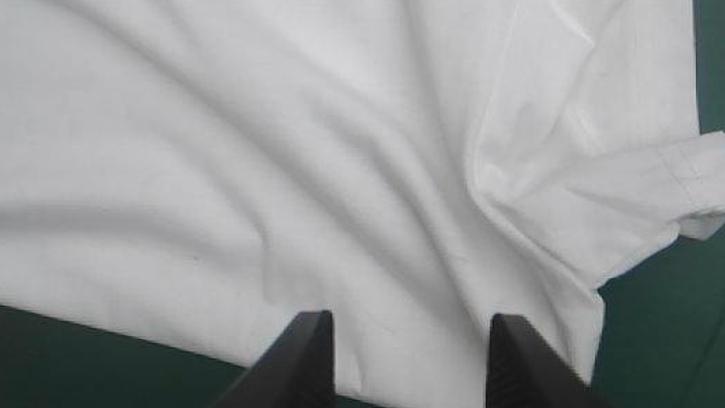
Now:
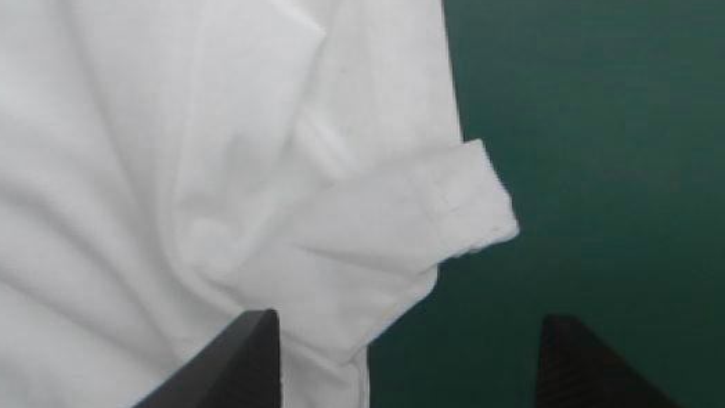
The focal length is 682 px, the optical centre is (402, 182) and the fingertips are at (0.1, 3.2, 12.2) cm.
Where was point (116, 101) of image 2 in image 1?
[447, 67]
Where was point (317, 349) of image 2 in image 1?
[575, 270]
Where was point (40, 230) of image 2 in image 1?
[363, 165]
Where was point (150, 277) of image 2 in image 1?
[439, 206]
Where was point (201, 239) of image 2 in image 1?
[488, 178]
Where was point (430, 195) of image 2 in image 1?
[679, 165]
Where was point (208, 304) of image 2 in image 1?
[491, 225]
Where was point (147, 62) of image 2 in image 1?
[472, 43]
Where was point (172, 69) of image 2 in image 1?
[488, 49]
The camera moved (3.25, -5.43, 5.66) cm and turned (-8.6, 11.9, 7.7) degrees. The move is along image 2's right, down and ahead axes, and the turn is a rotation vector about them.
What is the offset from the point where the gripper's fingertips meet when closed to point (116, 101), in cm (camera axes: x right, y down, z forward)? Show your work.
Same point in image 1: (447, 67)
Lens distortion: small
Without the rotation = (447, 67) rotated by (8.6, -11.9, -7.7) degrees = (280, -39)
Parallax in x = 280 - 116 = 164 px
Pixels from centre = 280 - 402 = -122 px
Depth = (focal length * move right - pixels from centre * move ahead) / parallax = (682 * 3.25 - (-122) * 5.66) / 164 = (2216.5 - (-690.52)) / 164 = 2907.02 / 164 = 17.7 cm
Right of the camera = (x - centre x) * depth / focal length = (116 - 402) * 17.7 / 682 = -7.4 cm
Down from the camera = (y - centre y) * depth / focal length = (101 - 182) * 17.7 / 682 = -2.1 cm
Offset = (right, down, depth) - fingertips = (-7.4, -2.1, 17.7) - (0.1, 3.2, 12.2) = (-7.5, -5.3, 5.5) cm
Would closing now pinch that exact spot? no
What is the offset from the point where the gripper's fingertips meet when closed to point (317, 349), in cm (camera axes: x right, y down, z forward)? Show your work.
Same point in image 1: (575, 270)
Lens distortion: small
Without the rotation = (575, 270) rotated by (8.6, -11.9, -7.7) degrees = (432, 152)
Parallax in y = 152 - 349 = -197 px
Pixels from centre = 152 - 182 = -30 px
Depth = (focal length * move down - pixels from centre * move ahead) / parallax = (682 * (-5.43) - (-30) * 5.66) / (-197) = (-3703.26 - (-169.8)) / (-197) = -3533.46 / (-197) = 17.9 cm
Right of the camera = (x - centre x) * depth / focal length = (317 - 402) * 17.9 / 682 = -2.2 cm
Down from the camera = (y - centre y) * depth / focal length = (349 - 182) * 17.9 / 682 = 4.4 cm
Offset = (right, down, depth) - fingertips = (-2.2, 4.4, 17.9) - (0.1, 3.2, 12.2) = (-2.3, 1.2, 5.7) cm
Would closing now pinch that exact spot? no
